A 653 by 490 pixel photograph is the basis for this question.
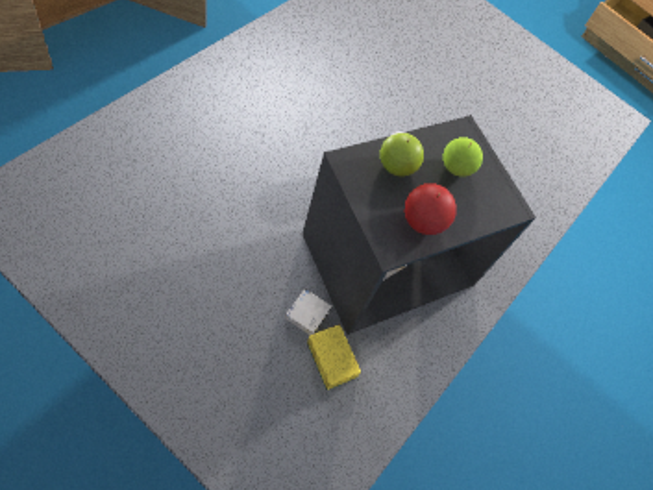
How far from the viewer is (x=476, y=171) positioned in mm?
1019

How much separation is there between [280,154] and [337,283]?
366 millimetres

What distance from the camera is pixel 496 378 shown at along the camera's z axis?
6.146ft

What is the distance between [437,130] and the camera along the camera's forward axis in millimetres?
1084

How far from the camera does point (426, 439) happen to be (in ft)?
5.77

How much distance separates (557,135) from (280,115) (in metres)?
0.72

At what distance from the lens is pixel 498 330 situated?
1947 mm

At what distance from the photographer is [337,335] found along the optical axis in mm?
1156

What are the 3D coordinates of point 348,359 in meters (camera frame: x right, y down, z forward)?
(0.043, 0.209, 1.138)

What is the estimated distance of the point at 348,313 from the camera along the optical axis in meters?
1.15

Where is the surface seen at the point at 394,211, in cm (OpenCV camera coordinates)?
(11.3, -5.5, 99.0)

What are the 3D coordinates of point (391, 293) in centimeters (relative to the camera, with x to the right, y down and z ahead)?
(13.3, 9.7, 124.1)

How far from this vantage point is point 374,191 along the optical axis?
100.2 cm

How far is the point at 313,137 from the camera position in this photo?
1401mm

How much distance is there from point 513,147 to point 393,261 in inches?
27.80
